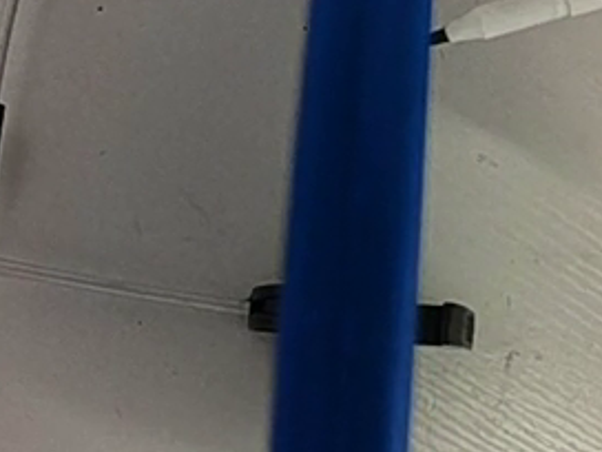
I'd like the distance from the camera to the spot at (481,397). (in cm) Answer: 24.8 centimetres or so.
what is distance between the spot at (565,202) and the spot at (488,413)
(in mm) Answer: Best guess: 83 millimetres.
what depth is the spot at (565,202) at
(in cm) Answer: 26.7 centimetres, roughly.
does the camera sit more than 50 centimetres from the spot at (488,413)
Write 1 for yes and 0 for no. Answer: 0
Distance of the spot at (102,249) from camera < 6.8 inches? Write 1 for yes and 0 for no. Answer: 0
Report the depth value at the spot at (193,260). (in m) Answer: I'd estimate 0.253 metres.
